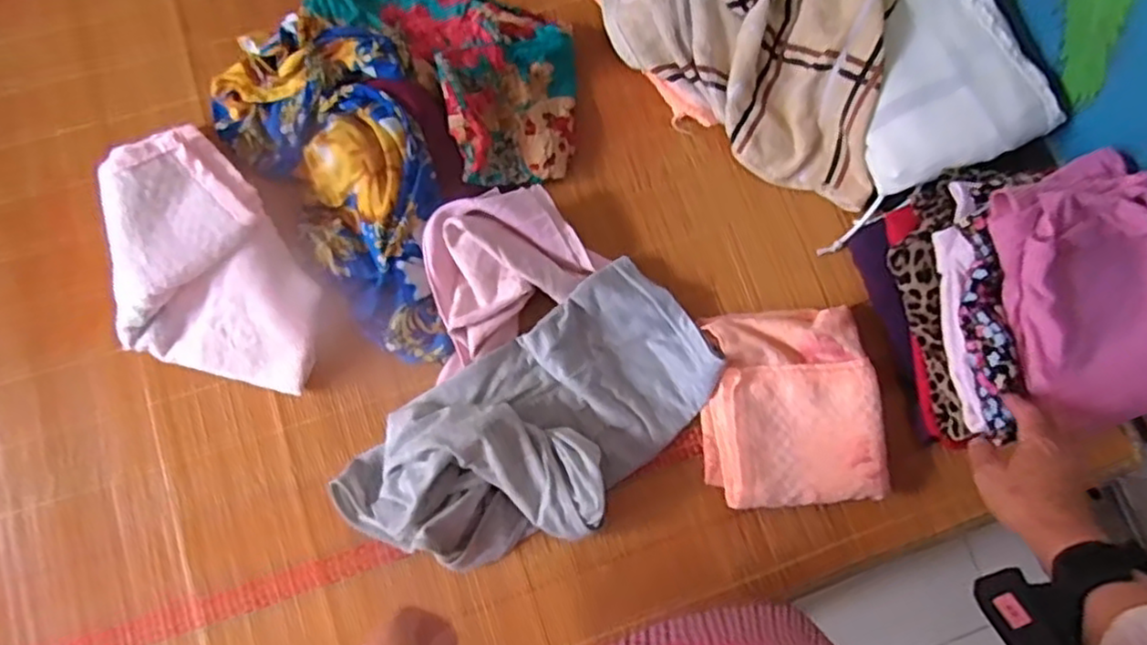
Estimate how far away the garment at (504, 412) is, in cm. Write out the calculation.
Endpoints: (367, 536), (687, 313)
True span ≈ 36.8 cm
Span in the image = √((687 - 367)² + (536 - 313)²) = 390 px
Focal length ≈ 700 px
Distance from the camera = focal length · true span / span in the image = 700 · 36.8 / 390 = 66.1 cm
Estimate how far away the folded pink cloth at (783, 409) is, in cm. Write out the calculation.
Endpoints: (795, 310), (795, 506)
True span ≈ 19.3 cm
Span in the image = 506 - 310 = 196 px
Distance from the camera = focal length · true span / span in the image = 700 · 19.3 / 196 = 68.9 cm
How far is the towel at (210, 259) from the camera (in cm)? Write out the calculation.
Endpoints: (194, 126), (194, 369)
True span ≈ 23.5 cm
Span in the image = 369 - 126 = 243 px
Distance from the camera = focal length · true span / span in the image = 700 · 23.5 / 243 = 67.7 cm
